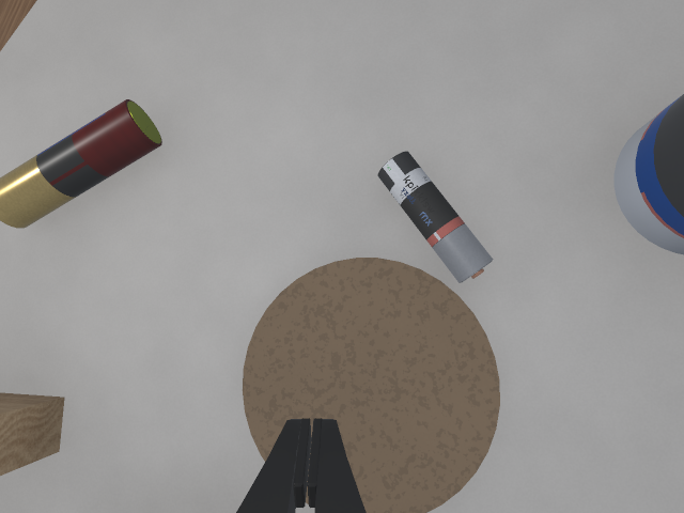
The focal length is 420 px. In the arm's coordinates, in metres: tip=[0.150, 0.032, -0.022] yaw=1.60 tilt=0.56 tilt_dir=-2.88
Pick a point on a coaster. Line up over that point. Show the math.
Coaster: pixel (378, 378)
Spot straight below the gripper: (338, 395)
Offset right in the image ~ 0.014 m
Offset up in the image ~ 0.007 m
Image right, in the arm's axes = (cos(yaw), sin(yaw)) = (cos(1.60), sin(1.60)) = (-0.029, 1.000)
Image up, in the arm's axes = (-sin(yaw), cos(yaw)) = (-1.000, -0.029)
Move = offset right * image right + offset up * image up = 0.014 * (-0.029, 1.000) + 0.007 * (-1.000, -0.029) = (-0.007, 0.014) m
New position = tip + move = (0.150, 0.032) + (-0.007, 0.014) = (0.143, 0.046) m
Length of the move = sqrt((-0.007)**2 + 0.014**2) = 0.016 m
Lined up before moving (within 0.02 m)? 0.016 < 0.02, so yes
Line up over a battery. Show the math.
Battery: pixel (434, 217)
Spot straight below the gripper: (338, 395)
Offset right in the image ~ 0.036 m
Offset up in the image ~ 0.063 m
Image right, in the arm's axes = (cos(yaw), sin(yaw)) = (cos(1.60), sin(1.60)) = (-0.029, 1.000)
Image up, in the arm's axes = (-sin(yaw), cos(yaw)) = (-1.000, -0.029)
Move = offset right * image right + offset up * image up = 0.036 * (-0.029, 1.000) + 0.063 * (-1.000, -0.029) = (-0.064, 0.034) m
New position = tip + move = (0.150, 0.032) + (-0.064, 0.034) = (0.086, 0.066) m
Length of the move = sqrt((-0.064)**2 + 0.034**2) = 0.072 m
Lined up before moving (within 0.02 m)? 0.072 >= 0.02, so no
